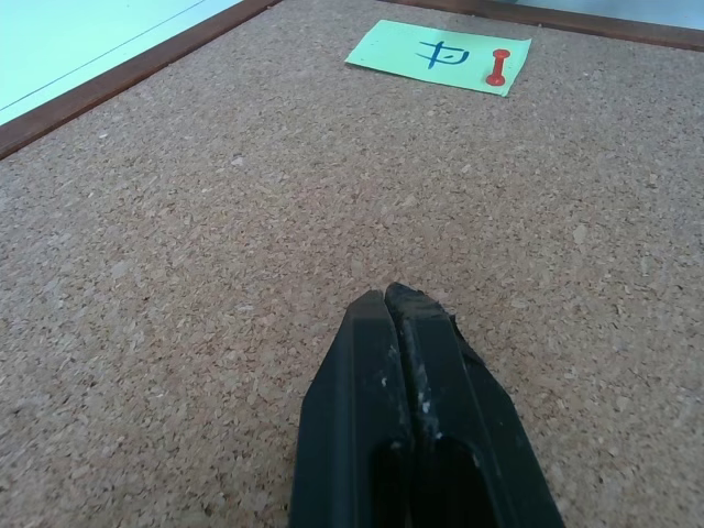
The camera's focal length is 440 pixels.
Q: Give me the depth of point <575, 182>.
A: That's 13.7 cm.
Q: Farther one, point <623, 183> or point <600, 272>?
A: It would be point <623, 183>.
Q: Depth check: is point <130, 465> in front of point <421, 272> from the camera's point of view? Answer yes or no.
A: yes
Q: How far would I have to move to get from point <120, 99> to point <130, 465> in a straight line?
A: Around 15.7 cm.
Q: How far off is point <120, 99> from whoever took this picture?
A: Approximately 18.2 cm.
